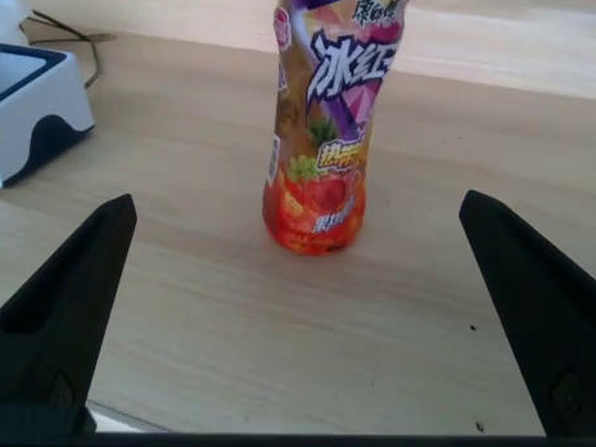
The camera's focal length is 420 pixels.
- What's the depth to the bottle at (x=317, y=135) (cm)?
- 20.7 cm.
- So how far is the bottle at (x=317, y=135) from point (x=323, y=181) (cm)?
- 2.7 cm.
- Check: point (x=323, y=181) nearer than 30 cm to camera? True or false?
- True.
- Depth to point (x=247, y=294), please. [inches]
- 9.4 in.
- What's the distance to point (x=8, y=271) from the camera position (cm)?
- 24.0 cm.
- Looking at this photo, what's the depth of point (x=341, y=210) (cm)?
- 23.7 cm.
